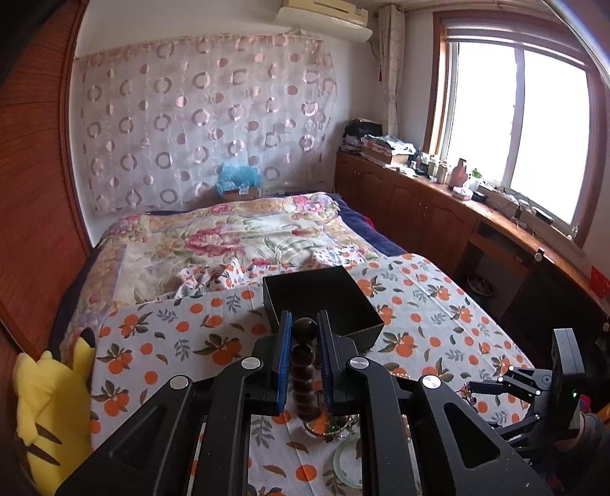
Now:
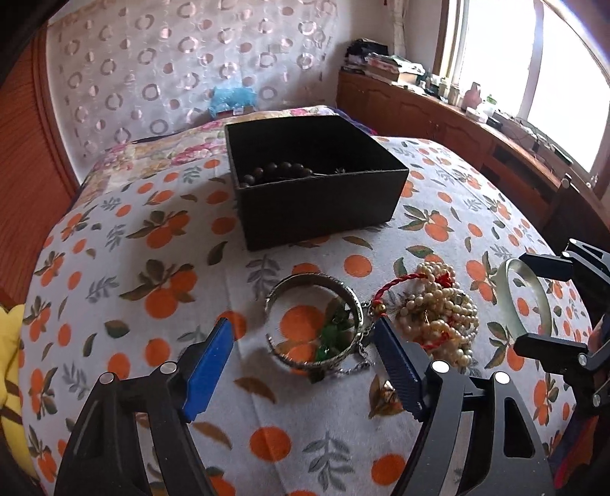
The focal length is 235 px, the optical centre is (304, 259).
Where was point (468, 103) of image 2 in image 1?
[455, 181]
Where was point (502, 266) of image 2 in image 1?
[452, 367]
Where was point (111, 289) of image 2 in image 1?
hidden
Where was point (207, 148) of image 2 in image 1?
[218, 234]
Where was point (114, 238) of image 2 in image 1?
[182, 350]
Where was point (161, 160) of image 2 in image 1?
[174, 238]
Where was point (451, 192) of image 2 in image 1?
[422, 311]
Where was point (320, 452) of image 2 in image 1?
[331, 475]
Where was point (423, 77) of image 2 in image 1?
[414, 156]
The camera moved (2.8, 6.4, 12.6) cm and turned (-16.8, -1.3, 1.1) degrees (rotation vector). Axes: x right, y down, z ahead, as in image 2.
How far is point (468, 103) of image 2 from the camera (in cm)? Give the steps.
Match in image 1: (455, 181)
Lens distortion: too large to triangulate
Estimated depth ≈ 96.0 cm
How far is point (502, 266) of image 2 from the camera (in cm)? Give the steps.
Match in image 1: (452, 367)
Lens distortion: too large to triangulate
Estimated depth ≈ 17.9 cm
